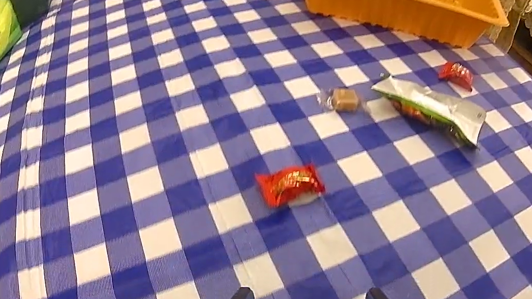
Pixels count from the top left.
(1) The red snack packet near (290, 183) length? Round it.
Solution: 0.04 m
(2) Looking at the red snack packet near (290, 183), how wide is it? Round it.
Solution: 0.02 m
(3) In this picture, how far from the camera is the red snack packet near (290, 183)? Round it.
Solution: 0.27 m
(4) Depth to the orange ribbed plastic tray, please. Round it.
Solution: 0.39 m
